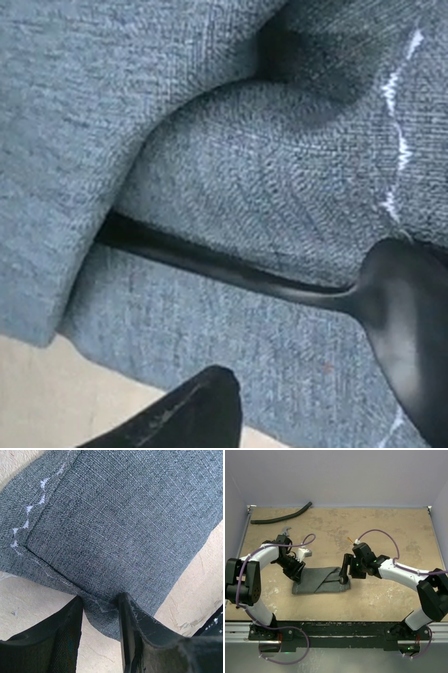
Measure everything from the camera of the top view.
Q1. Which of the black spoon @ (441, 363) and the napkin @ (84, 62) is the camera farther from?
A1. Between the napkin @ (84, 62) and the black spoon @ (441, 363), the one that lies farther from the camera is the napkin.

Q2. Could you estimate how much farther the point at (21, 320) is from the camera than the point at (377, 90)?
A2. The point at (21, 320) is farther from the camera than the point at (377, 90) by 4.3 inches.

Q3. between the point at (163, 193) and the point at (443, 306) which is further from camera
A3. Of the pair the point at (163, 193) and the point at (443, 306), the one farther out is the point at (163, 193).

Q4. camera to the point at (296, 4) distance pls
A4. From the lens, the point at (296, 4) is about 6.4 inches away.

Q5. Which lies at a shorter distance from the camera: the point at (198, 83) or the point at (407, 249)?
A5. Measured from the camera, the closer of the point at (198, 83) and the point at (407, 249) is the point at (407, 249).

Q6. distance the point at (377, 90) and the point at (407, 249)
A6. The point at (377, 90) and the point at (407, 249) sit about 1.2 inches from each other.

